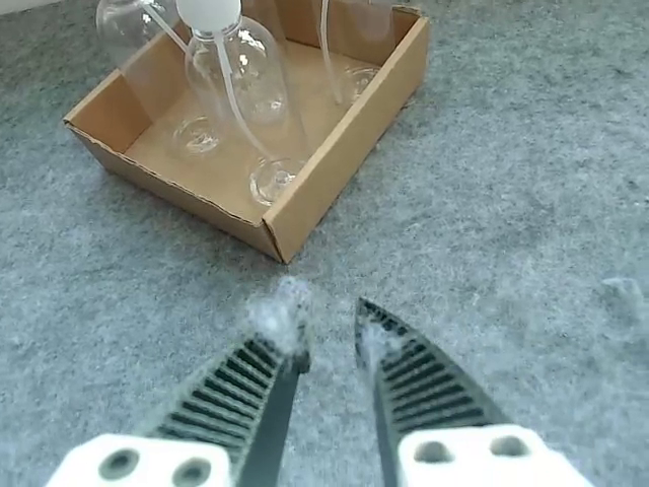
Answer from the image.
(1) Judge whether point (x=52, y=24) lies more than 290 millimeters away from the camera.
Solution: yep
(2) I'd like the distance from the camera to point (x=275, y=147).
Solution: It's roughly 27.2 centimeters from the lens.
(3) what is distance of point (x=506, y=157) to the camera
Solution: Its depth is about 24.3 centimeters.
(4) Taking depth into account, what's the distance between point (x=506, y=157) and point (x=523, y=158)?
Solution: Approximately 0.8 centimeters.
